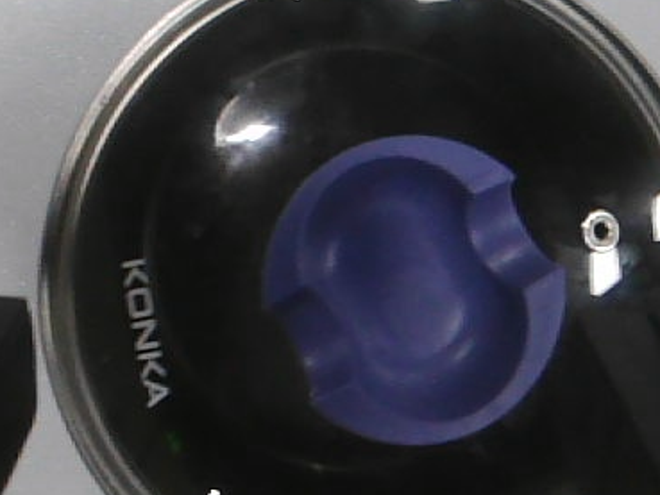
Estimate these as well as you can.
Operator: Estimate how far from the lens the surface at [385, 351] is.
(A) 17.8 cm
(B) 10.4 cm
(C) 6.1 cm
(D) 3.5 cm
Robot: A
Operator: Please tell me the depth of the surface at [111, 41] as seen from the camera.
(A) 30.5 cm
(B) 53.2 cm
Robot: A
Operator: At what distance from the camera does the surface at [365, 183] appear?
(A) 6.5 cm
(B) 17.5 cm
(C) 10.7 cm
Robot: B
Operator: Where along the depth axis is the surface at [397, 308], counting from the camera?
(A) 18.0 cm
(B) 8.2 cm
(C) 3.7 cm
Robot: A
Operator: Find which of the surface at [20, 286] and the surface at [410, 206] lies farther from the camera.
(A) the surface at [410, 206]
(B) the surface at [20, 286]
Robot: B
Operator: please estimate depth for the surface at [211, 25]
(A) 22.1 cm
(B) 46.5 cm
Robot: A
